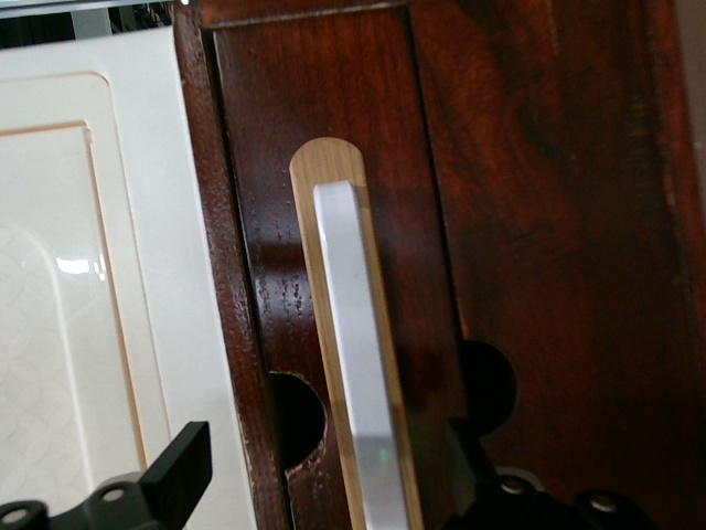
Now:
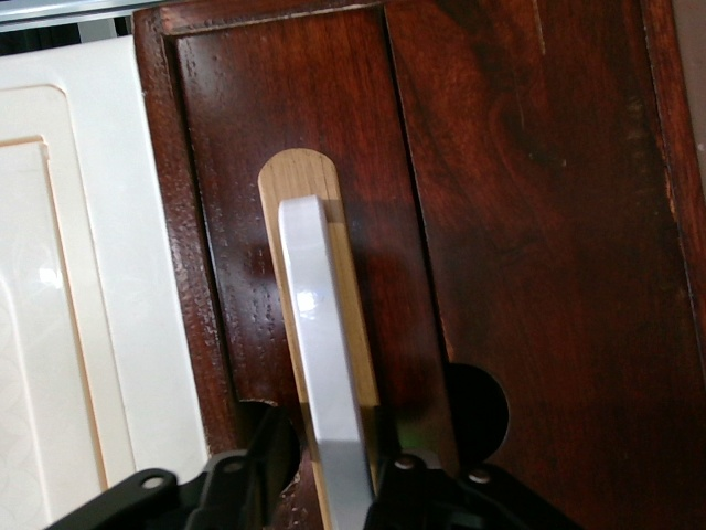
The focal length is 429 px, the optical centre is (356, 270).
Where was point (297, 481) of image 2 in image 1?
[320, 448]
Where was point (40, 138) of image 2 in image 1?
[83, 123]
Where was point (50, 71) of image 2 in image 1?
[94, 59]
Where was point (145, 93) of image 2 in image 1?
[183, 82]
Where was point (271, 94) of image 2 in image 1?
[303, 86]
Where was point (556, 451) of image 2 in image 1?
[559, 422]
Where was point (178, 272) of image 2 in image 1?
[212, 251]
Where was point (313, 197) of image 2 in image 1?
[346, 182]
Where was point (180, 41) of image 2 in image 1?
[217, 34]
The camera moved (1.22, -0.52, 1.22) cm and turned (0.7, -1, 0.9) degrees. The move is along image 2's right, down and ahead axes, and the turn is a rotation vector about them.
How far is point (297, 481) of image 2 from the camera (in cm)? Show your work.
Match in image 1: (320, 448)
Lens distortion: small
Corrected for the turn = (320, 448) rotated by (-0.7, 1, -0.9) degrees = (330, 454)
Parallax in x = 330 - 297 = 33 px
Pixels from centre = 330 - 356 = -26 px
Depth = (focal length * move right - pixels from centre * move ahead) / parallax = (429 * 1.22 - (-26) * 1.22) / 33 = (523.38 - (-31.72)) / 33 = 555.1 / 33 = 16.8 cm
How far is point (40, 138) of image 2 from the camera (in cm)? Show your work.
Match in image 1: (83, 123)
Lens distortion: small
Corrected for the turn = (83, 123) rotated by (-0.7, 1, -0.9) degrees = (92, 135)
Parallax in x = 92 - 40 = 52 px
Pixels from centre = 92 - 356 = -264 px
Depth = (focal length * move right - pixels from centre * move ahead) / parallax = (429 * 1.22 - (-264) * 1.22) / 52 = (523.38 - (-322.08)) / 52 = 845.46 / 52 = 16.3 cm
